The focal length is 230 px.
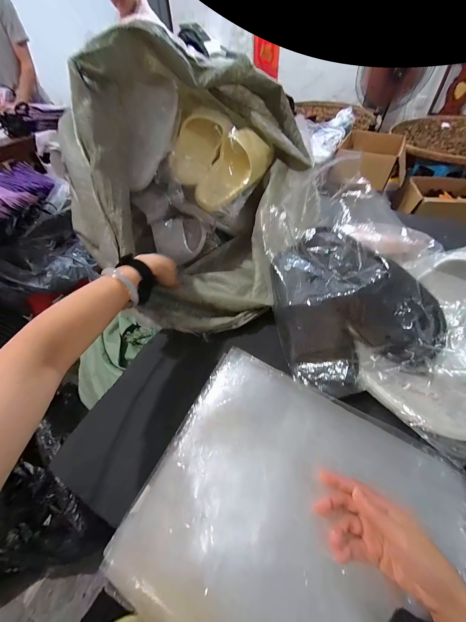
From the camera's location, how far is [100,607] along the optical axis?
0.387m

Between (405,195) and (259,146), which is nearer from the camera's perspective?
(259,146)

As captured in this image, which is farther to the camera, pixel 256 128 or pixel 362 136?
pixel 362 136

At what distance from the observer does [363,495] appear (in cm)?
27.7

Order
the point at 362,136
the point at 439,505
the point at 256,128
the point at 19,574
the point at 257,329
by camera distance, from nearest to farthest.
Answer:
1. the point at 439,505
2. the point at 257,329
3. the point at 256,128
4. the point at 19,574
5. the point at 362,136

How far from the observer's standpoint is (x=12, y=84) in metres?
1.460

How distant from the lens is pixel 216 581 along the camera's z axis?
0.251 m

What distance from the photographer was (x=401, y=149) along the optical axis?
1.726 meters

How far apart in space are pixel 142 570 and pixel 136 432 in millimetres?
163

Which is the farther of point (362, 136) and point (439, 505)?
point (362, 136)

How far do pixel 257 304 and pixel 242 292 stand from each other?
7.4 centimetres

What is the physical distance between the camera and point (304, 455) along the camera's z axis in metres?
0.337

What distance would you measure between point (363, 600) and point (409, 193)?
2.332 metres

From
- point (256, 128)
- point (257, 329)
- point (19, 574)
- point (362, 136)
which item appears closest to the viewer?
point (257, 329)

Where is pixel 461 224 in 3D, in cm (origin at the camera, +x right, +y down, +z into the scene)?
(182.5, -68.9, 184.7)

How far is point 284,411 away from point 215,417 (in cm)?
10.8

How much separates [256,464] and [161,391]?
19.8 cm

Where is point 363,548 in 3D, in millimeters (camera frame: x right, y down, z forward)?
(151, 276, 269)

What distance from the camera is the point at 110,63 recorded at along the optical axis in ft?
1.270

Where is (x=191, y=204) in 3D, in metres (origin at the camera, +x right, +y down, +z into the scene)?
(-0.100, -0.254, 0.553)

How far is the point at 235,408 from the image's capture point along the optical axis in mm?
357

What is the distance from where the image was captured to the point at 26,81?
144.9cm

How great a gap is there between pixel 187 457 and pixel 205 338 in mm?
208
